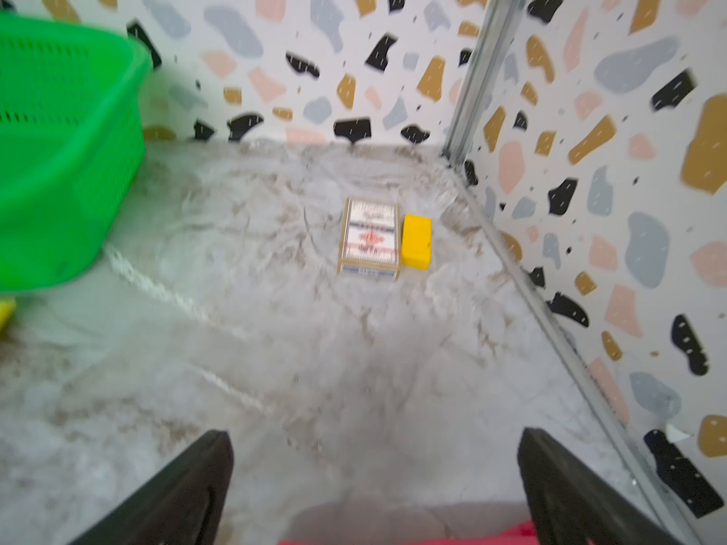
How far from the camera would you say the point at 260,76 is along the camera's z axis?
37.2cm

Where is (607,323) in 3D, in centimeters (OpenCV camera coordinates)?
(24.5, 4.8, 29.4)

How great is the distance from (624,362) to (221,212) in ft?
1.37

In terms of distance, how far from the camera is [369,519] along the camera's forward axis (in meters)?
0.18

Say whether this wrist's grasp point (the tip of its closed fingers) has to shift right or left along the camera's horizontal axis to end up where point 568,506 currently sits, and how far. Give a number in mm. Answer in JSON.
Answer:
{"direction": "right", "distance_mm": 44}

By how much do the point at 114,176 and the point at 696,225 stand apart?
1.566 ft

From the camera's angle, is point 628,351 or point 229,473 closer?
point 229,473

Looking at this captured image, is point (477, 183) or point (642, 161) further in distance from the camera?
point (477, 183)

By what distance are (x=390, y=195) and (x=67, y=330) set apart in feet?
1.03

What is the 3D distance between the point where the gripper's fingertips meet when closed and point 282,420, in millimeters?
134

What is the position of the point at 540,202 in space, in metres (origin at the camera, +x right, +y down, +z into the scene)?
(0.216, -0.079, 0.361)

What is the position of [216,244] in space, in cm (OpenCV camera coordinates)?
(-13.6, -2.4, 29.2)

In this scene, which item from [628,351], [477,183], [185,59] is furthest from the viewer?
[477,183]

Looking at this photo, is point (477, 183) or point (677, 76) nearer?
point (677, 76)

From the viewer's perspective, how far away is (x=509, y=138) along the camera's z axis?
1.305 ft

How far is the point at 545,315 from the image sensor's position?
314 mm

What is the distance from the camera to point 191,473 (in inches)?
3.10

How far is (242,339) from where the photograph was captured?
0.24m

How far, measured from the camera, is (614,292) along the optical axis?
0.936 feet

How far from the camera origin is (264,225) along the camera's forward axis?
31.5 centimetres

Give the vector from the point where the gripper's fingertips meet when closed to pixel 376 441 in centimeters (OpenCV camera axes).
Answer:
(0.4, 5.6, 11.2)

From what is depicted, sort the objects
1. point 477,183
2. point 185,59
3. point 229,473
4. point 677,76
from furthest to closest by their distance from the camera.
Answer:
point 477,183 → point 185,59 → point 677,76 → point 229,473

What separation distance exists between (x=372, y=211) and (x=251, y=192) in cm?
13.7

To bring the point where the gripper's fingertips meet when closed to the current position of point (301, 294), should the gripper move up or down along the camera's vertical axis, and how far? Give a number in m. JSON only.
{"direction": "up", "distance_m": 0.032}

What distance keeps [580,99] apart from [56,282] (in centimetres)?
49.0

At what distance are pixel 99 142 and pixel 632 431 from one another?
48.9 centimetres

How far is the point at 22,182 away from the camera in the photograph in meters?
0.17
